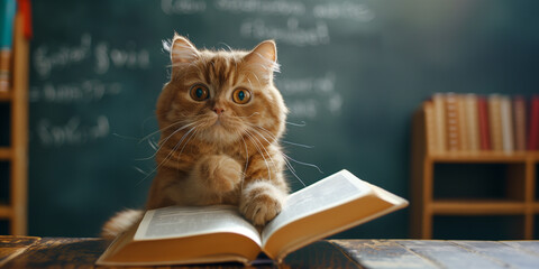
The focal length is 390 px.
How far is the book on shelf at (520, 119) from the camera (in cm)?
227.9
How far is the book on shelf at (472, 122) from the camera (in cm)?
227.9
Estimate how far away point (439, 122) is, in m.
2.271
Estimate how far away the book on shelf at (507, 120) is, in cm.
227.3
